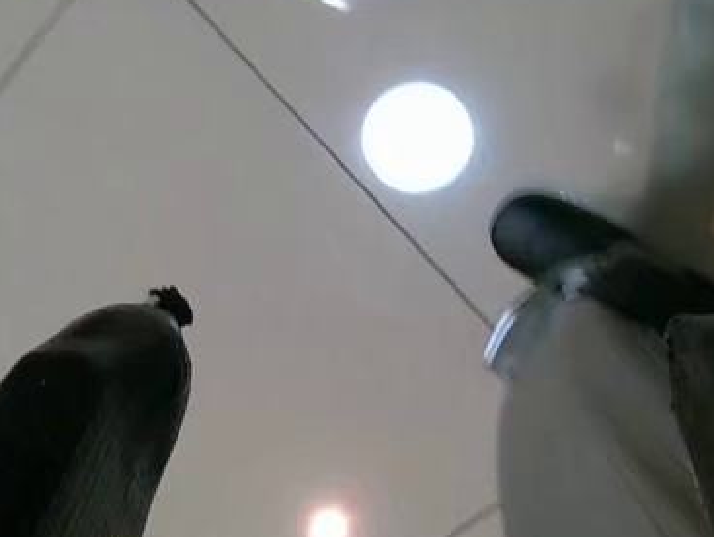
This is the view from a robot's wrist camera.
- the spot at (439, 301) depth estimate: 700mm
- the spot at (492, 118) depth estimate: 656mm
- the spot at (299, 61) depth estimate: 679mm
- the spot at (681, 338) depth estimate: 98mm
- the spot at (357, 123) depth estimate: 682mm
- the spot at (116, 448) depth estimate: 75mm
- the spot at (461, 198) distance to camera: 678mm
